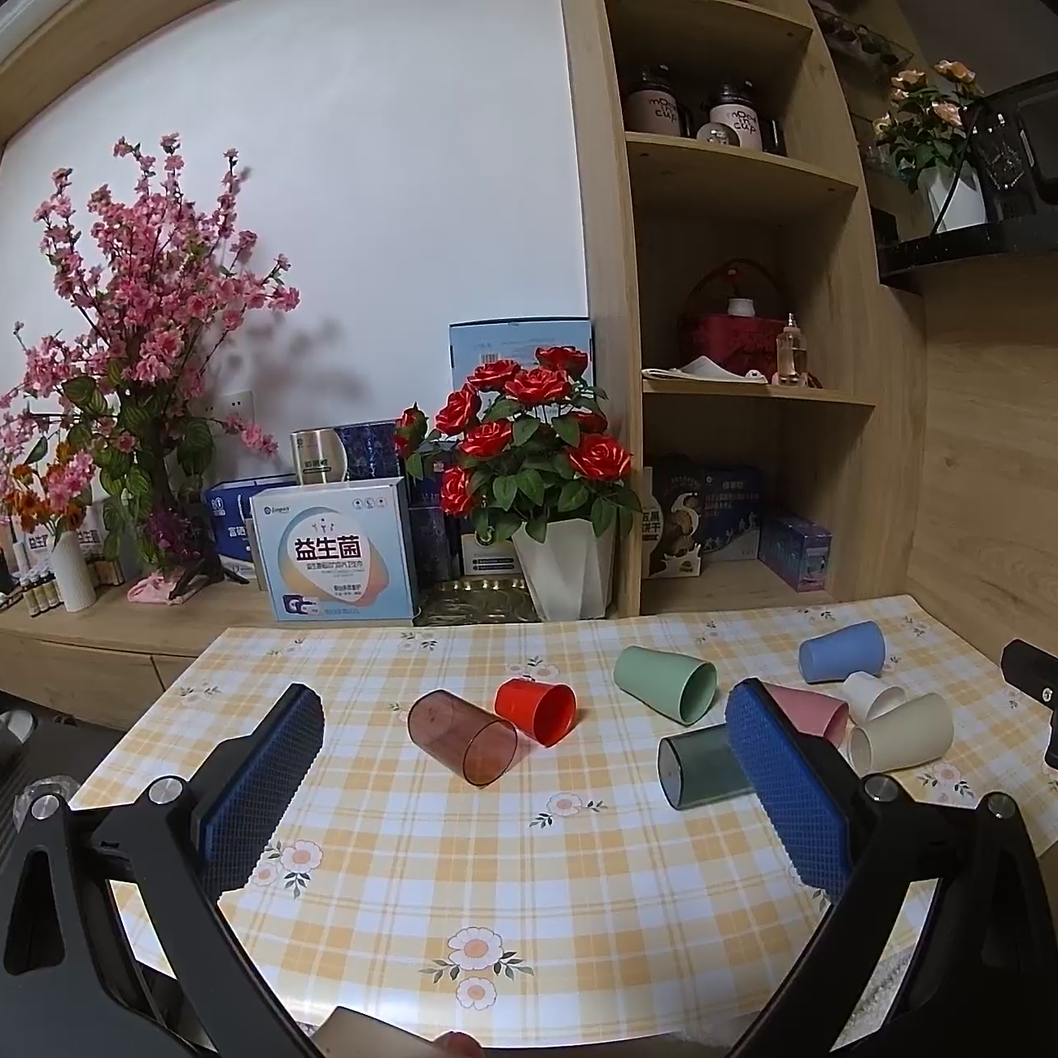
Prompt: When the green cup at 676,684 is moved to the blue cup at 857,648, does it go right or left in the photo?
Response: Right.

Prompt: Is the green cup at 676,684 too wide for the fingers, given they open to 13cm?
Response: No.

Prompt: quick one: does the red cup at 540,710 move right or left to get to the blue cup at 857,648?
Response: Right.

